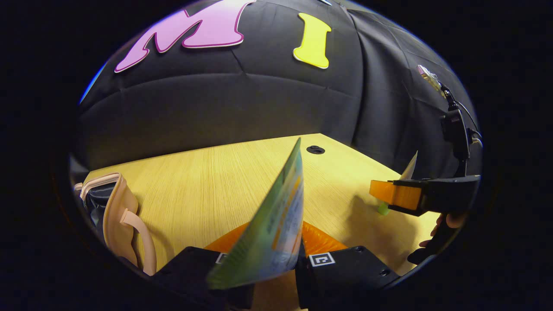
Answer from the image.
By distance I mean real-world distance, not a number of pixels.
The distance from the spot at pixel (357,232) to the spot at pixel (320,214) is 0.079 m.
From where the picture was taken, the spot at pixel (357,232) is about 0.170 m away.
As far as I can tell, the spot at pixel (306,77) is 0.352 m from the camera.
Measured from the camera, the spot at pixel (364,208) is 0.221 m away.
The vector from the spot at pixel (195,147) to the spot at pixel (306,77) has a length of 0.403 m.
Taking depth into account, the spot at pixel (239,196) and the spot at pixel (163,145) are 0.274 m apart.
